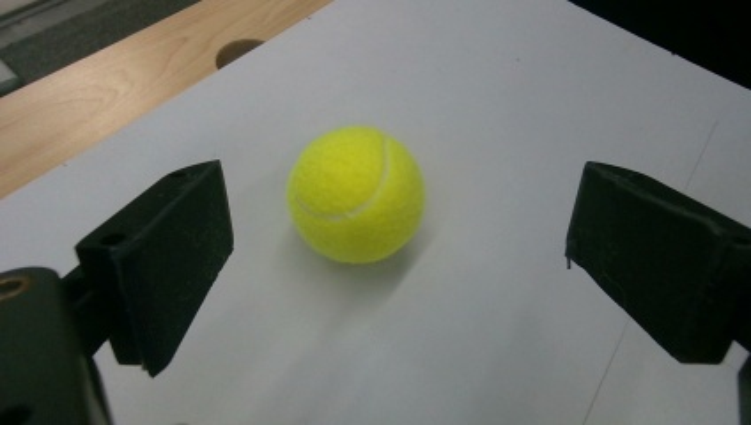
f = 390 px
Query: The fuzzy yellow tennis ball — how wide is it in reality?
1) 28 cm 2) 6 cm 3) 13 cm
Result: 2
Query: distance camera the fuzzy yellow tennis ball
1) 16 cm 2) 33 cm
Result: 1
